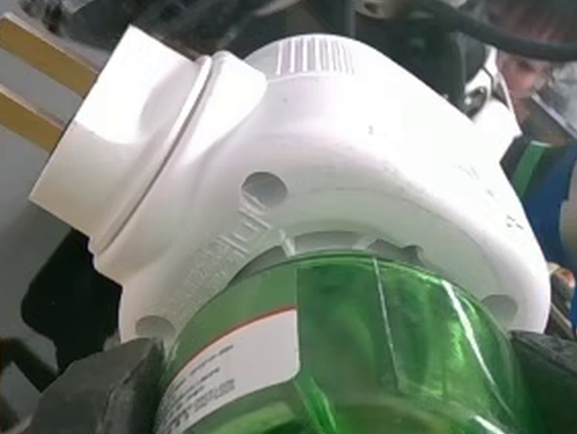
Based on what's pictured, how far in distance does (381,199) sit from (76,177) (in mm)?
39

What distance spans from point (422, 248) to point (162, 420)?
0.127 feet

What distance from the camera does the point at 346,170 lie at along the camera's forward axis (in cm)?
9.7

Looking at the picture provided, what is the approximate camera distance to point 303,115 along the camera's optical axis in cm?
10.1

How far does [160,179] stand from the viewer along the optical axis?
0.101 m

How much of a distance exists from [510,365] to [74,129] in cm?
6.1

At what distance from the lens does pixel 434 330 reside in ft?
0.276

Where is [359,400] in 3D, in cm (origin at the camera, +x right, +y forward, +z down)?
(0.6, 7.4, 1.7)

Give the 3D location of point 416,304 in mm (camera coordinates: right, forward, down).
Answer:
(14, 87, 10)

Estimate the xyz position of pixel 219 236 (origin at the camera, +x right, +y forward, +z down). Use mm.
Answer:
(-9, 100, 3)

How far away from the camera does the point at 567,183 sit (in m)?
0.334

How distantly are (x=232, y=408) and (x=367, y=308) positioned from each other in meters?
0.019

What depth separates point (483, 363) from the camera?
8.4 centimetres

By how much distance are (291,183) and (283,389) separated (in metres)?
0.030

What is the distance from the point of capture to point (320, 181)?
98mm

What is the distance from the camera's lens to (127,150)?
0.340 feet

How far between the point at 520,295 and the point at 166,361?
4.6cm

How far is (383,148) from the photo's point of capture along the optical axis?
9.9 centimetres
